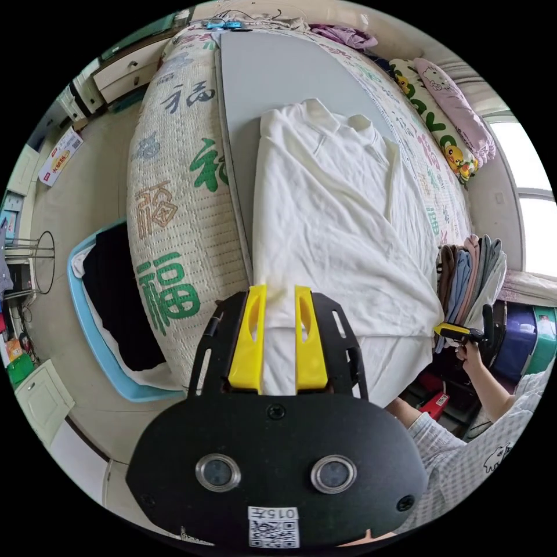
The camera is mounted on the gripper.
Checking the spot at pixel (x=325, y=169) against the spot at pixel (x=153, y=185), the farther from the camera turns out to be the spot at pixel (x=325, y=169).
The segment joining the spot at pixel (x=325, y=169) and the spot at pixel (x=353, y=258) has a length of 0.144 m.
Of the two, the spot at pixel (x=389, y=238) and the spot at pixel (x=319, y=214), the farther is the spot at pixel (x=389, y=238).
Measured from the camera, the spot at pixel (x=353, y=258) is 0.227 m away.
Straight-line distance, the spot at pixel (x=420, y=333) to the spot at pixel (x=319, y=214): 0.388 m.
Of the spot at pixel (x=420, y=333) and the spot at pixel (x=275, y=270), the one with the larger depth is the spot at pixel (x=420, y=333).
